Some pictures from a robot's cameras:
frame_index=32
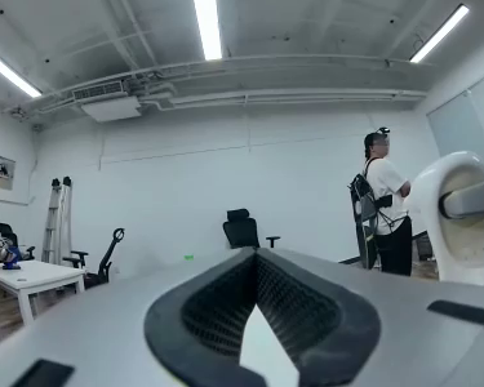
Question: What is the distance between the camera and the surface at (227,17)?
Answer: 2.03 m

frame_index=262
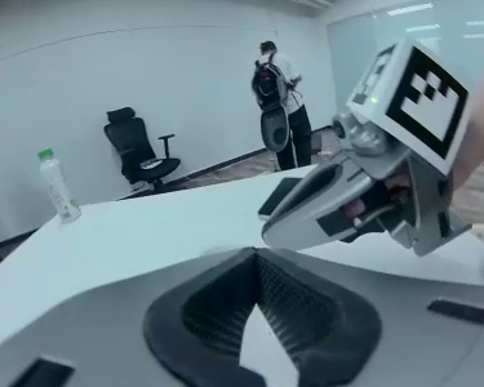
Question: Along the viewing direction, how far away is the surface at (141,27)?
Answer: 1.73 m

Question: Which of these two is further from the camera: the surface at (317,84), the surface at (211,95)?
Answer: the surface at (317,84)

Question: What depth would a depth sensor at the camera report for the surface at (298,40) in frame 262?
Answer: 3.09 m

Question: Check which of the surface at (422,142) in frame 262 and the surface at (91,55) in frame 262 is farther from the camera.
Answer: the surface at (91,55) in frame 262

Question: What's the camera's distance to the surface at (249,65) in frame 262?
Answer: 2.72 m

